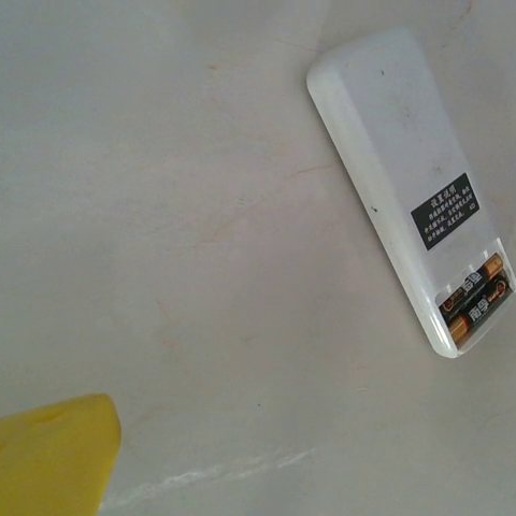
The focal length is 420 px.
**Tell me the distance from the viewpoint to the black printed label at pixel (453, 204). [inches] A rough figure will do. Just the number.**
7

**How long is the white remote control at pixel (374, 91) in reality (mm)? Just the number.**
129

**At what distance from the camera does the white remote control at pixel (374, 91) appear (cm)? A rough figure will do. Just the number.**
15

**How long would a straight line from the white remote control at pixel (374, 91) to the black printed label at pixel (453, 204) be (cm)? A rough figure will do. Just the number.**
6

